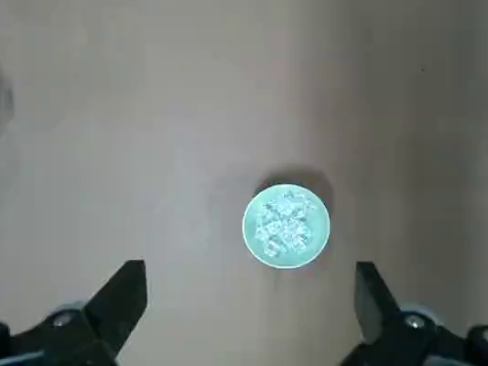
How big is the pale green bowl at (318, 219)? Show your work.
Real size ≈ 13.5 cm
Edges: (243, 226), (329, 226)
Apparent size = 329 - 243 = 86 px
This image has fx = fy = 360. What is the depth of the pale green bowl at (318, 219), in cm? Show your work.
Distance from the camera = focal length · real size / apparent size = 360 · 13.5 / 86 = 56.5 cm
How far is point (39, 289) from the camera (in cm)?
61.3
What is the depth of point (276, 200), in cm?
57.5
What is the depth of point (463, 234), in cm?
60.9
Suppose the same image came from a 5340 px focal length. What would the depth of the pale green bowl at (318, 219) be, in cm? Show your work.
Distance from the camera = focal length · real size / apparent size = 5340 · 13.5 / 86 = 838.3 cm
